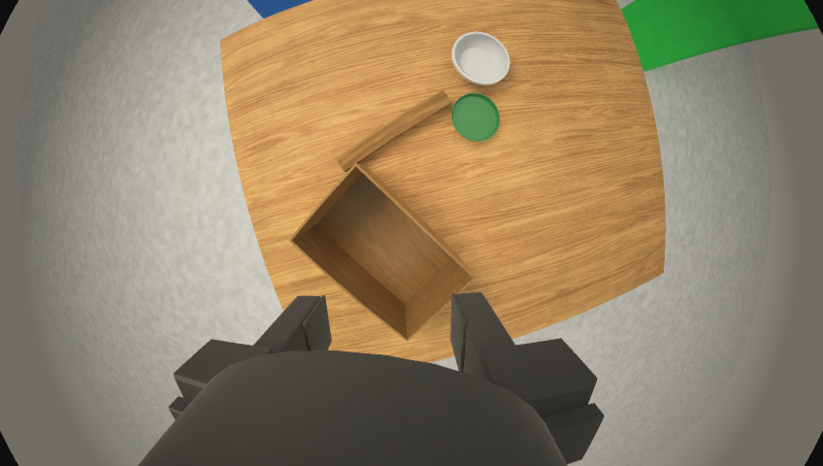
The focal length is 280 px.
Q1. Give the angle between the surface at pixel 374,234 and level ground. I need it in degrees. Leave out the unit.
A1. 0

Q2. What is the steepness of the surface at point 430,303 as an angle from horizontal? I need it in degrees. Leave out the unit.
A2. 90

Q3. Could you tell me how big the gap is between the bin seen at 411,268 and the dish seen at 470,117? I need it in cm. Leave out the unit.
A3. 13

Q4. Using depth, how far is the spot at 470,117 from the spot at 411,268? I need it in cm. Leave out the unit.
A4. 26

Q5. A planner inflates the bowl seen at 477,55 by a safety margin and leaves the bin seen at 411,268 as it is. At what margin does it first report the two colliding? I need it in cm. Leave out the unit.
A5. 20

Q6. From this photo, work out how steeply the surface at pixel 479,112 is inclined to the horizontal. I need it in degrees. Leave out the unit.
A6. 0

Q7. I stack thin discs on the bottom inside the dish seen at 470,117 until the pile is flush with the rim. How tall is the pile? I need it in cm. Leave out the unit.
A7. 1

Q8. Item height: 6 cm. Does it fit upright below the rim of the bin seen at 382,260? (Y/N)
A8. Y.

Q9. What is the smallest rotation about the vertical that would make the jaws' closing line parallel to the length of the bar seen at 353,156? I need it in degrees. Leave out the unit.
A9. 32

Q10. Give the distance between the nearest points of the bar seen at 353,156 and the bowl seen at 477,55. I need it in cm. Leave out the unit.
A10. 4

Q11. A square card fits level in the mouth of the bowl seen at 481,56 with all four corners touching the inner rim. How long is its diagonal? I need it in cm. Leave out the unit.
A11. 9

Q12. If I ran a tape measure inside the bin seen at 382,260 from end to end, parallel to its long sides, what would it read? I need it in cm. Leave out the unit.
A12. 19

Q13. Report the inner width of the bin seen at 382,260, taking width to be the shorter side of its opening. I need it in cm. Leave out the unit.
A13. 12

